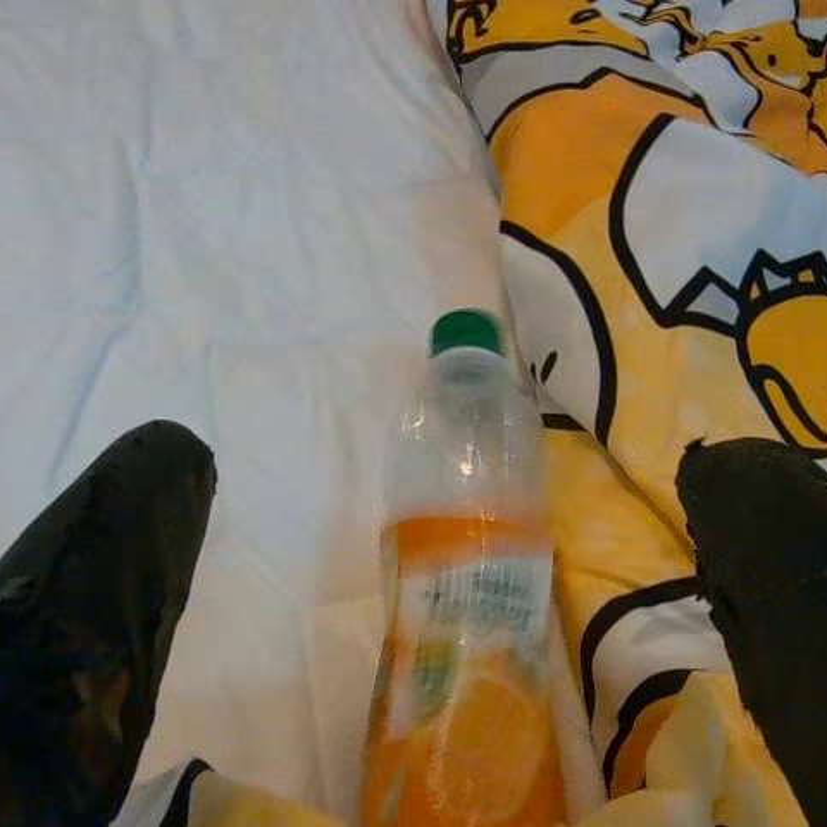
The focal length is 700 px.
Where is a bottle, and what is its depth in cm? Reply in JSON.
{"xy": [460, 753], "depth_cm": 16.5}
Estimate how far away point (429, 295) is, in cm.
31.2
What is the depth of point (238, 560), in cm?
23.0
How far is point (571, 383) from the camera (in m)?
0.239
